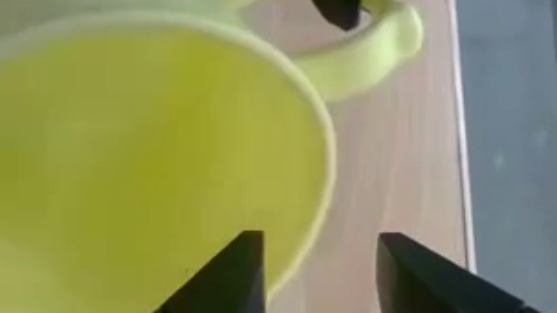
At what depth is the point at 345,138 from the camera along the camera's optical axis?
240 mm

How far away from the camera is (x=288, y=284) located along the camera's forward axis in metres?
0.23

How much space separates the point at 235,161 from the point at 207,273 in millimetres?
54

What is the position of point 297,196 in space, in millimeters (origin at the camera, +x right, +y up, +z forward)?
(4, -9, 128)

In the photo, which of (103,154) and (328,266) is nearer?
(103,154)

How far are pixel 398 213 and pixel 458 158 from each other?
0.04 metres

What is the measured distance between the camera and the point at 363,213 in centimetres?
24.4

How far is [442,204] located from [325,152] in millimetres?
157

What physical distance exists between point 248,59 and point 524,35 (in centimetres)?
163.0

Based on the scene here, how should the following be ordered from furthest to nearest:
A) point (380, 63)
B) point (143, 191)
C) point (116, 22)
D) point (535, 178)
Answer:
point (535, 178), point (143, 191), point (380, 63), point (116, 22)

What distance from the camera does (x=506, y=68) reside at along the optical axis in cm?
154.1

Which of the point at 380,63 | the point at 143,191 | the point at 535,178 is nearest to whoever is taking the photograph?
the point at 380,63

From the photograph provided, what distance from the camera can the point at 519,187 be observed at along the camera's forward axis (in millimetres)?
1555

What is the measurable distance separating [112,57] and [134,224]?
1.69 inches

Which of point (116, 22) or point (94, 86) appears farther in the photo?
point (94, 86)

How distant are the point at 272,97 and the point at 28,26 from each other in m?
0.05

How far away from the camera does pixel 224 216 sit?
5.61 inches

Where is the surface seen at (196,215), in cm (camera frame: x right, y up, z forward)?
(-2.0, -1.4, 14.6)

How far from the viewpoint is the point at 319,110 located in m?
0.11

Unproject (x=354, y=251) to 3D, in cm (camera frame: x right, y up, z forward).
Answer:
(3.1, -3.9, 24.2)

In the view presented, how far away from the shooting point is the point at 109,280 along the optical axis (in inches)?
5.72

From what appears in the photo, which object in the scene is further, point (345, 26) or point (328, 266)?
point (328, 266)

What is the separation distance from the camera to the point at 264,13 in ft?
0.75
